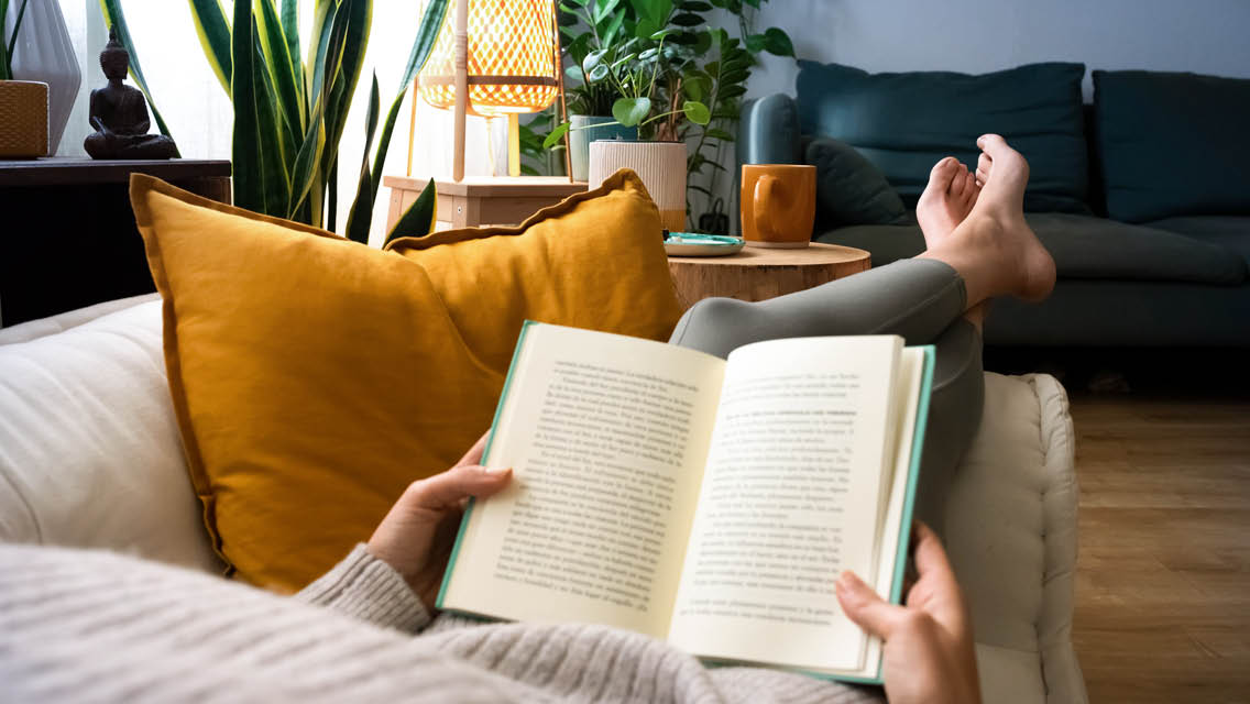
d(the book page at (x=789, y=502), the mustard yellow pillow at (x=366, y=352)) = 36 cm
the mustard yellow pillow at (x=366, y=352) distance to camera = 118 cm
the book page at (x=789, y=502) observed depth = 100 cm
